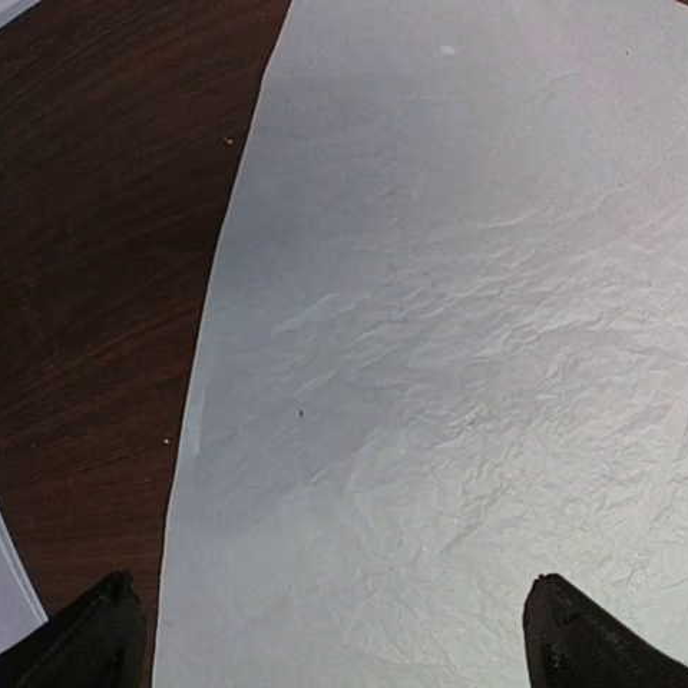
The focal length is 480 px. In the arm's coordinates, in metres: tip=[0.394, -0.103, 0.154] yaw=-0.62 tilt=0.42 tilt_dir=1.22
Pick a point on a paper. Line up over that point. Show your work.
Paper: pixel (483, 371)
Where the gripper would land: (367, 459)
Error right in the picture ≈ 0.057 m
Error up in the picture ≈ 0.044 m
Picture right, in the arm's axes = (cos(yaw), sin(yaw)) = (cos(-0.62), sin(-0.62)) = (0.814, -0.581)
Picture up, in the arm's axes = (-sin(yaw), cos(yaw)) = (0.581, 0.814)
Move = error right × picture right + error up × picture up = 0.057 × (0.814, -0.581) + 0.044 × (0.581, 0.814) = (0.072, 0.003) m
Goal = tip + move = (0.394, -0.103) + (0.072, 0.003) = (0.466, -0.100) m
Length of the move = √(0.072² + 0.003²) = 0.072 m
Already lined up (within 0.02 m)? 0.072 ≥ 0.02, so no
